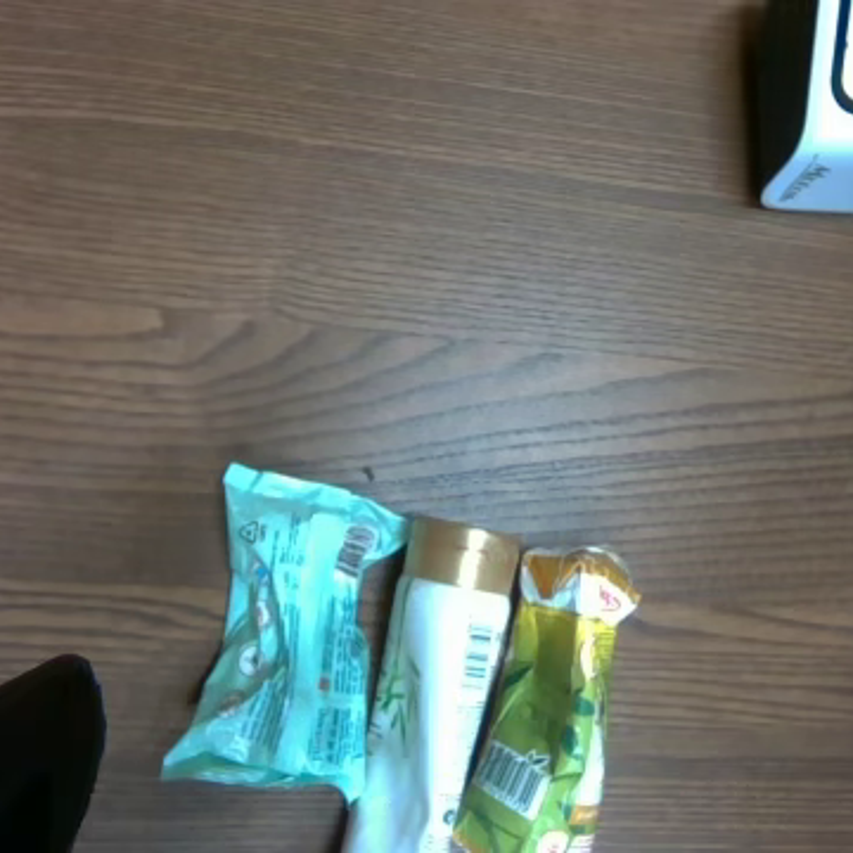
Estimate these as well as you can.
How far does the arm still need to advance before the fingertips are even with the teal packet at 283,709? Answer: 0.154 meters.
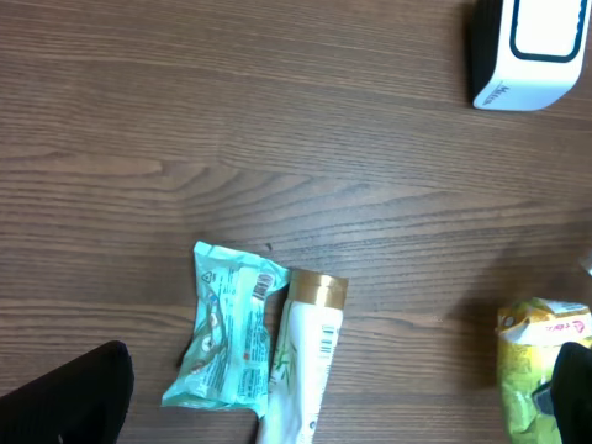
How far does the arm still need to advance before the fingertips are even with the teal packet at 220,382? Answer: 0.148 meters.
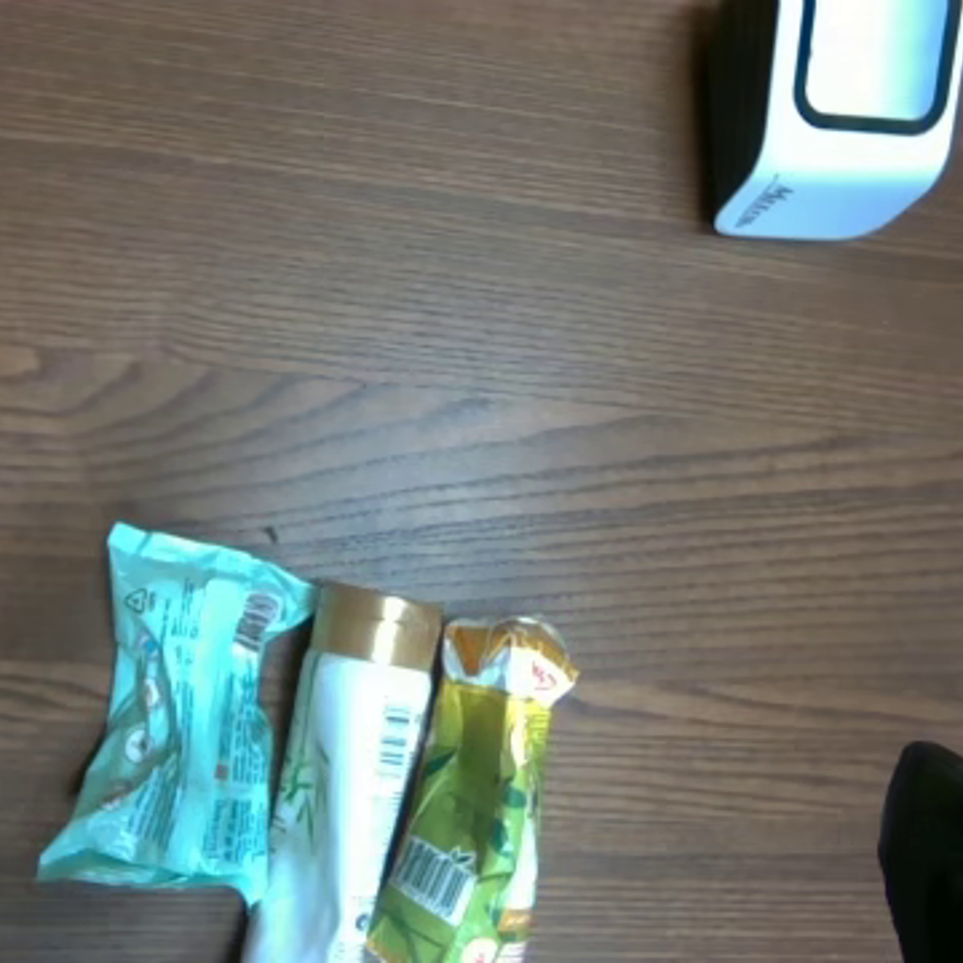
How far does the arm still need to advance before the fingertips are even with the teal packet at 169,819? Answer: 0.150 meters.
